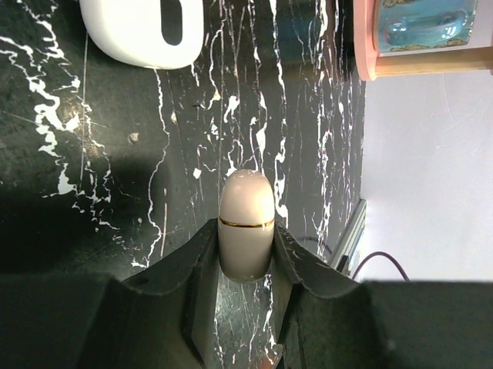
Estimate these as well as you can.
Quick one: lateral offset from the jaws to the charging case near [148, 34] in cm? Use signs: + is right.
-3.5
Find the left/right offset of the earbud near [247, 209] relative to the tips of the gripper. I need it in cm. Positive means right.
0.2
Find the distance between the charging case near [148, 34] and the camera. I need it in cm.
10.9
